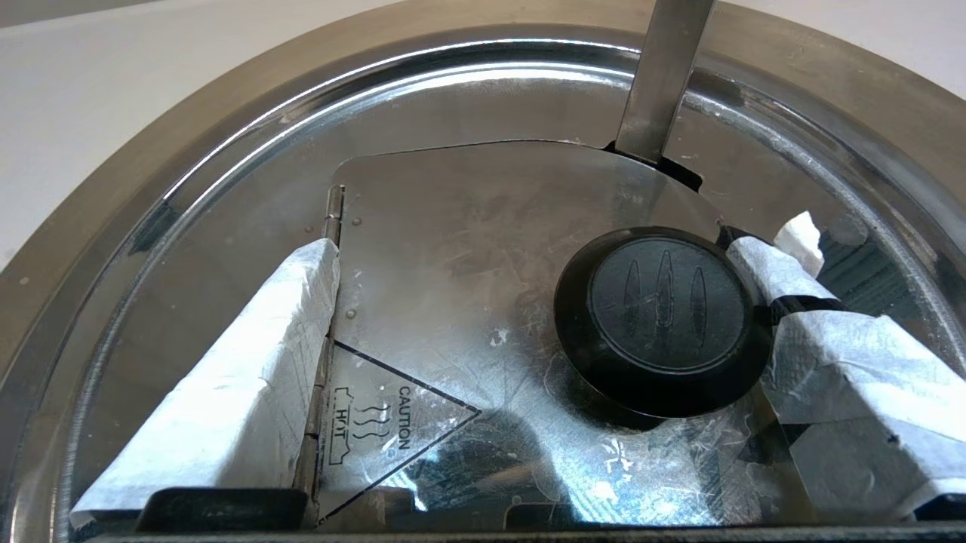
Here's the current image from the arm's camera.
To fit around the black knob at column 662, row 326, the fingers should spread 3.7 centimetres.
